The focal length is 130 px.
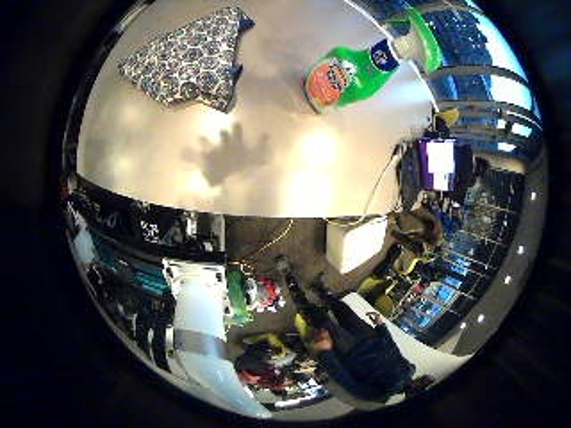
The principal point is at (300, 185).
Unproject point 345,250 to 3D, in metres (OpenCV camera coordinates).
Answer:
(0.331, 0.592, 0.993)

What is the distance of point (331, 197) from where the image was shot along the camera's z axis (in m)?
0.36

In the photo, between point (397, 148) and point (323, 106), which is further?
point (397, 148)

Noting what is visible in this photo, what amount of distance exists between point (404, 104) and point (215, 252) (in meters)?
0.91

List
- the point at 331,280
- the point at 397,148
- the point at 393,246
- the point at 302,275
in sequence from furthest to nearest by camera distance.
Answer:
the point at 393,246 > the point at 331,280 > the point at 302,275 > the point at 397,148

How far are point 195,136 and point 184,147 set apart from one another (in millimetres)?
30

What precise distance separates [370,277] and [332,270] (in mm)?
1293

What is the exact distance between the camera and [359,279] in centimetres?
188.2

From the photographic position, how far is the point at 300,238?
3.872 feet

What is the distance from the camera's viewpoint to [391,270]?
2.04 metres

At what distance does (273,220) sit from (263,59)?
1.01m

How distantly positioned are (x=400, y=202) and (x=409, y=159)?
217mm

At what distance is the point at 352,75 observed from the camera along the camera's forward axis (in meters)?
0.17

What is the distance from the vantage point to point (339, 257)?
1.05m

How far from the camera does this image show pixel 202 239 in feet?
1.62

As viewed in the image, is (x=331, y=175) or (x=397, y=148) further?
(x=397, y=148)

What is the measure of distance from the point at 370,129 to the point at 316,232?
1.10 meters

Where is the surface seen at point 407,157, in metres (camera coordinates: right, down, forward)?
(0.479, -0.096, 0.526)

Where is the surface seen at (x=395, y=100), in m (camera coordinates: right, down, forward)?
(0.401, -0.344, 0.470)

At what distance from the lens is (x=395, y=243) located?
2260 millimetres

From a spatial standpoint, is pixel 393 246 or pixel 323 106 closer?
pixel 323 106

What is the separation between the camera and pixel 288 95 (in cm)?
27.3

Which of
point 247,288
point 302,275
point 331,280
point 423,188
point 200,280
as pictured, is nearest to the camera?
point 200,280
